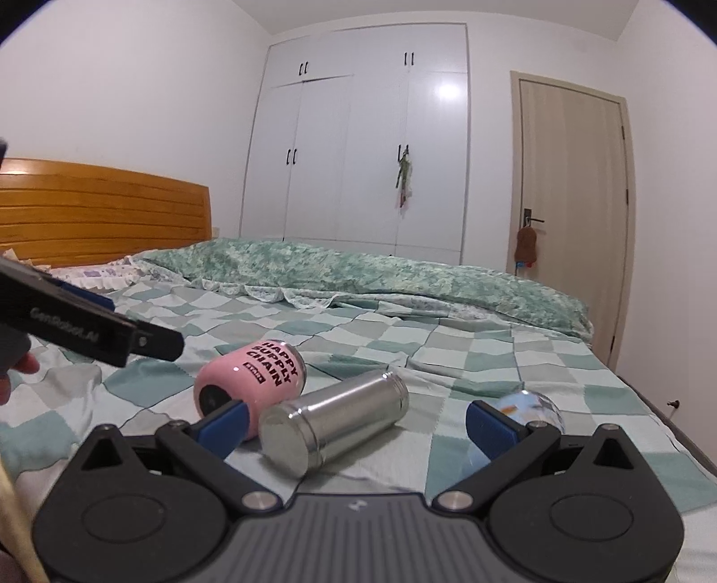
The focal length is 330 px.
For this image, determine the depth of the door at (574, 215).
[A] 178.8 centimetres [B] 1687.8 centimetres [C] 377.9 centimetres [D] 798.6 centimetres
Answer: A
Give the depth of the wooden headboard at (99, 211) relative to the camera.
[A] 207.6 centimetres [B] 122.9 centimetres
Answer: B
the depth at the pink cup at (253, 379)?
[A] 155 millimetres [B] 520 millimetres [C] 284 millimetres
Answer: C
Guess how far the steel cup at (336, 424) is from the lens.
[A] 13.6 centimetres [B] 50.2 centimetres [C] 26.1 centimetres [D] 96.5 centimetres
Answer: C
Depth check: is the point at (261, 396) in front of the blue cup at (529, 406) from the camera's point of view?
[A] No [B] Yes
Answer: A
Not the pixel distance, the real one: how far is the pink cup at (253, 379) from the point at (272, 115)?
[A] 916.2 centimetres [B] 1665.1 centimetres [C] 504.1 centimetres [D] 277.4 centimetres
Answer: D
